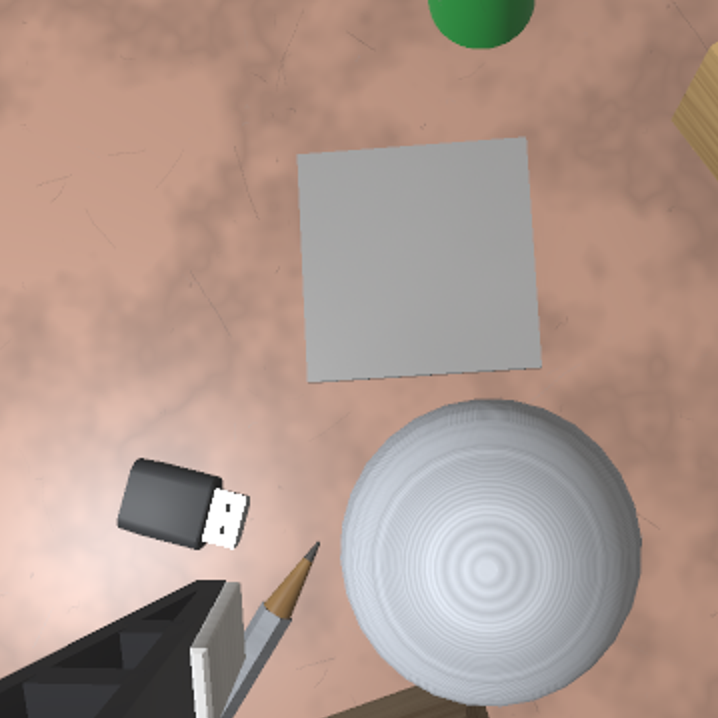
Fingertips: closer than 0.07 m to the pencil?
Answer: No
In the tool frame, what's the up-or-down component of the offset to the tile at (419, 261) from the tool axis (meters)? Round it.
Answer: Up 0.03 m
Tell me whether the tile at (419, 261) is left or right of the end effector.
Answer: Left
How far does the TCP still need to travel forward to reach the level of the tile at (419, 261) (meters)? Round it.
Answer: 0.13 m
